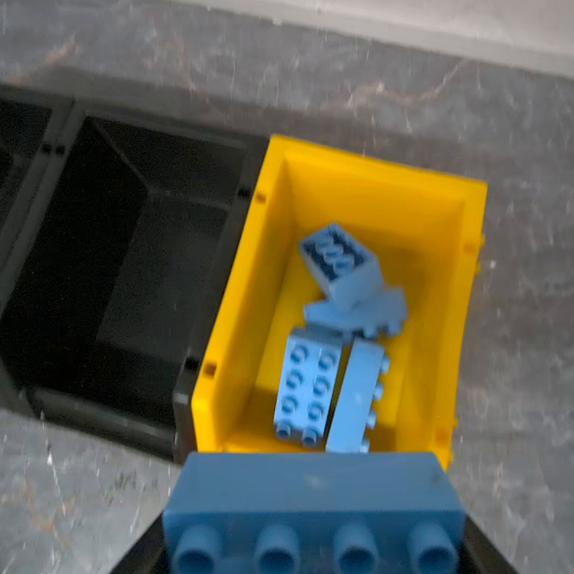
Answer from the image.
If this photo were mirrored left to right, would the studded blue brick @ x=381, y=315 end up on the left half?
yes
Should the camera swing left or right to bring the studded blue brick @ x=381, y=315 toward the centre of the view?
right
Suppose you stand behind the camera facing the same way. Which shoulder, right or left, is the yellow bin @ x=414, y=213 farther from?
left
